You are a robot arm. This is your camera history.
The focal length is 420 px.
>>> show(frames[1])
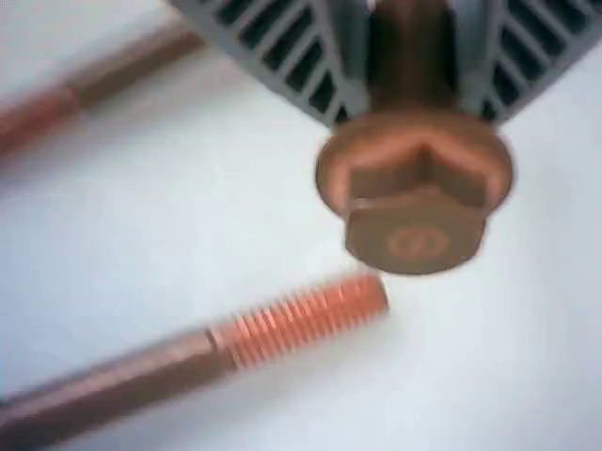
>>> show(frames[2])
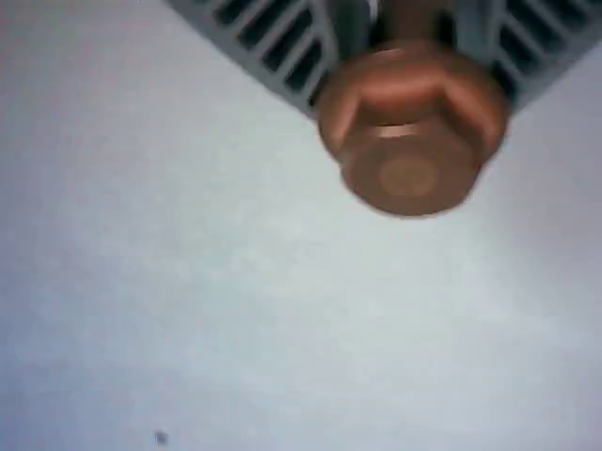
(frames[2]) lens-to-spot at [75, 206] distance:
187 mm
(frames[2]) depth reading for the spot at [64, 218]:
189 mm
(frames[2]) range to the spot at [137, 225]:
191 mm
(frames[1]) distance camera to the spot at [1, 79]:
153 mm
